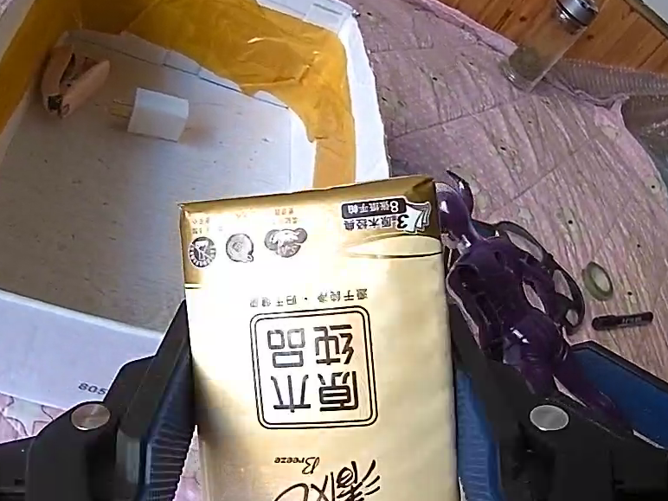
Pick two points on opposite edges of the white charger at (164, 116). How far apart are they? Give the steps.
True span: about 4.2 cm
Edge pixels: (132, 109), (186, 122)
Span in pixels = sqrt((186 - 132)^2 + (122 - 109)^2) = 56 px
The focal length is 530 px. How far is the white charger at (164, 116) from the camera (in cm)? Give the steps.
Depth = focal length * true span / span in pixels = 530 * 4.2 / 56 = 39.8 cm
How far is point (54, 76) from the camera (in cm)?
35.6
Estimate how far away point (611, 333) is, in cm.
51.5
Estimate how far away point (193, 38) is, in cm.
43.1
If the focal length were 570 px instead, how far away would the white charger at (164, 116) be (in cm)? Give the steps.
Depth = focal length * true span / span in pixels = 570 * 4.2 / 56 = 42.8 cm
